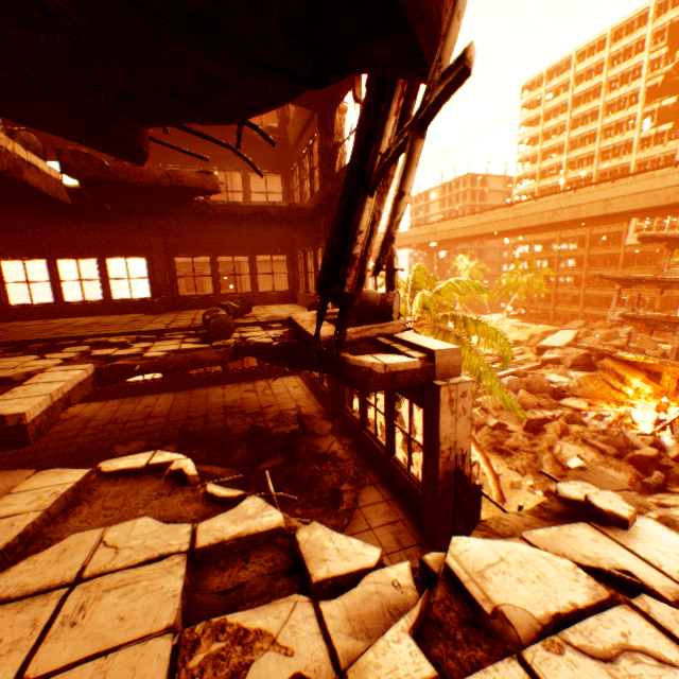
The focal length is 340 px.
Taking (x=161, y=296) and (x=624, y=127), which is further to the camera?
(x=624, y=127)

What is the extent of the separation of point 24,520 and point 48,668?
1650 millimetres

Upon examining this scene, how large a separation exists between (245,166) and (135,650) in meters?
13.7

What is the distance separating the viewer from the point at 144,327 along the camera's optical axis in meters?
8.54

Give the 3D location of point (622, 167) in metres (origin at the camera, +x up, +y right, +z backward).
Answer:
(23.91, 39.22, -47.09)

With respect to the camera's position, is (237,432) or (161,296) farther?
(161,296)

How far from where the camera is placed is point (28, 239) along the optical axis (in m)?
10.6

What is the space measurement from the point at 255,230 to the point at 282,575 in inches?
419

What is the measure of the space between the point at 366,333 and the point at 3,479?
4.30m

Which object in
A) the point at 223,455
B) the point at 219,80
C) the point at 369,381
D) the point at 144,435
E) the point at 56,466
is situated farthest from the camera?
the point at 144,435

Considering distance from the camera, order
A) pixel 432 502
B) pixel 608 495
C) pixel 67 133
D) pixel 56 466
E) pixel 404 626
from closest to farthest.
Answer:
pixel 404 626 < pixel 608 495 < pixel 67 133 < pixel 432 502 < pixel 56 466

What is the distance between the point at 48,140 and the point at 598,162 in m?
64.6

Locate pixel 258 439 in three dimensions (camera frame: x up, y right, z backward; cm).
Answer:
(-203, -165, -689)

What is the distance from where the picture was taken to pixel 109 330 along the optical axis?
324 inches

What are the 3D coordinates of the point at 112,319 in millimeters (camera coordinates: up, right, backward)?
(600, -6922, -10375)

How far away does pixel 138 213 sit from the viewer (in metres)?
7.57

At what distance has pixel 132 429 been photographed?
9703mm

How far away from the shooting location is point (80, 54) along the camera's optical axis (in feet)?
5.30

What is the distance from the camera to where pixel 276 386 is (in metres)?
12.9

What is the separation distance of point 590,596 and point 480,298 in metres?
65.1

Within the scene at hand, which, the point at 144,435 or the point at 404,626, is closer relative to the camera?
the point at 404,626

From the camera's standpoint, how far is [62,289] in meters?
11.3

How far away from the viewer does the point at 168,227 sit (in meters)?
9.68
